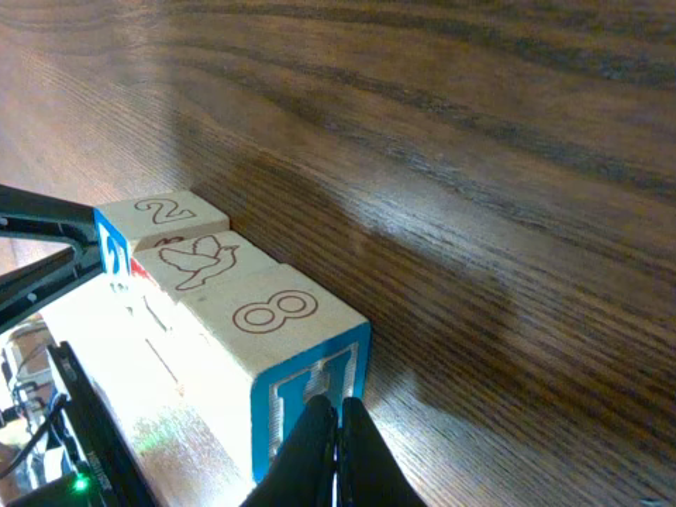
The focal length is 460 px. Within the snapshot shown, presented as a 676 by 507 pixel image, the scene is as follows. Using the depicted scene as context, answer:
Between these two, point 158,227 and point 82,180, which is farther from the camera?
point 82,180

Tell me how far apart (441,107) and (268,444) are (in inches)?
2.75

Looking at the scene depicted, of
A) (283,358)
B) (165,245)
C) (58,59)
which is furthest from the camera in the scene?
(58,59)

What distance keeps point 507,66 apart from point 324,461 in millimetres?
62

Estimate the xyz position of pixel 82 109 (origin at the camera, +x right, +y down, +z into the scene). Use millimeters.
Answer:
(-130, -73, 229)

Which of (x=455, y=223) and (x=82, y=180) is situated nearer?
(x=455, y=223)

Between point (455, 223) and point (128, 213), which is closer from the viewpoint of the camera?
point (455, 223)

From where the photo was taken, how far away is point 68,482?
367mm

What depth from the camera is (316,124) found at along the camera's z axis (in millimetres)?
95

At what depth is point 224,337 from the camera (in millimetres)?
88

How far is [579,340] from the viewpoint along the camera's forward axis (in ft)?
0.209

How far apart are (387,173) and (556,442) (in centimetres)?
5.2

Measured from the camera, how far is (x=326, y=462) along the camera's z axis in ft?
0.229

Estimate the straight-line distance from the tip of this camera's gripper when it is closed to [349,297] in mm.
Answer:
26

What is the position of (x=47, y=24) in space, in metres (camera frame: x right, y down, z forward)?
(-0.157, -0.123, 0.242)

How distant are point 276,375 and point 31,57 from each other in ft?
1.030

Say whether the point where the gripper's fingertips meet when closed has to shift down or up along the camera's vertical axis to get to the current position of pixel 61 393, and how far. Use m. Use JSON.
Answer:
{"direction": "down", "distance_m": 0.102}

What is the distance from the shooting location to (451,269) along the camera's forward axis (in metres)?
0.077

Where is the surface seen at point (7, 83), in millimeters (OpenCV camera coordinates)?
(-283, -146, 384)

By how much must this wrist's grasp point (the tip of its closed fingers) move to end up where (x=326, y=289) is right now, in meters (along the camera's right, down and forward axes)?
(-0.001, -0.026, 0.011)

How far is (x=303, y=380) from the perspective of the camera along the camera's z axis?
3.51 inches

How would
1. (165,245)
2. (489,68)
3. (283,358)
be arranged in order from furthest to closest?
(165,245) → (283,358) → (489,68)

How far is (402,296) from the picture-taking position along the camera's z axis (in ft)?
0.288

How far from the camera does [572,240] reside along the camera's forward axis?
0.061 metres

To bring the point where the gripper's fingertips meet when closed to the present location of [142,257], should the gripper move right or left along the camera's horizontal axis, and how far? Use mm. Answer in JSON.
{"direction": "left", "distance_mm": 48}

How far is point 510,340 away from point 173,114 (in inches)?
4.88

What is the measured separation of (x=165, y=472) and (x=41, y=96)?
0.838 ft
